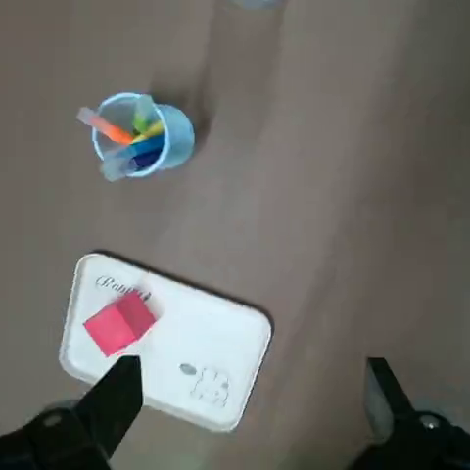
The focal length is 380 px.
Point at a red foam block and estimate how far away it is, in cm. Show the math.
Location: (119, 324)
Opposite edges: (108, 305), (135, 341)
Span in the image = √((135 − 108)² + (341 − 305)²) = 45 px
Actual span ≈ 6.1 cm
Distance = focal length × actual span ÷ span in the image = 380 × 6.1 ÷ 45 = 51.5 cm
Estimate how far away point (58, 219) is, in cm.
55.1
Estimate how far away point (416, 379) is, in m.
0.56
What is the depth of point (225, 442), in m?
0.62
